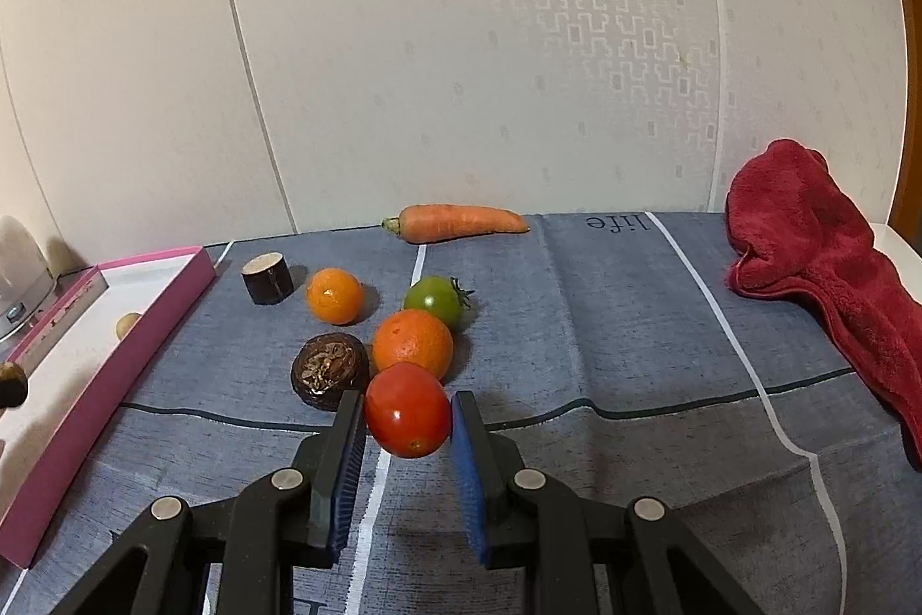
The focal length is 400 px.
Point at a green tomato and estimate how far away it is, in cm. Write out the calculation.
Location: (434, 300)
Endpoints: (411, 287), (464, 310)
Size in pixels = sqrt((464 - 411)^2 + (310 - 287)^2) = 58 px
True size: about 3.1 cm
Depth = focal length * true size / size in pixels = 400 * 3.1 / 58 = 21.4 cm
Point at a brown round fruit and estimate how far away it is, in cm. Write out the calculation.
Location: (329, 370)
Endpoints: (296, 393), (363, 344)
Size in pixels = sqrt((363 - 296)^2 + (393 - 344)^2) = 83 px
True size: about 4.2 cm
Depth = focal length * true size / size in pixels = 400 * 4.2 / 83 = 20.2 cm
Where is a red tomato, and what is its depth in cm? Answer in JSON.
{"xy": [409, 411], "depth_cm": 11.0}
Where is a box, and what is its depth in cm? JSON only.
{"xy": [108, 388], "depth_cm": 20.5}
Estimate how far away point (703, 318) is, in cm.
19.1
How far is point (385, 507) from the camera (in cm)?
14.6
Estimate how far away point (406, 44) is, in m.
0.256
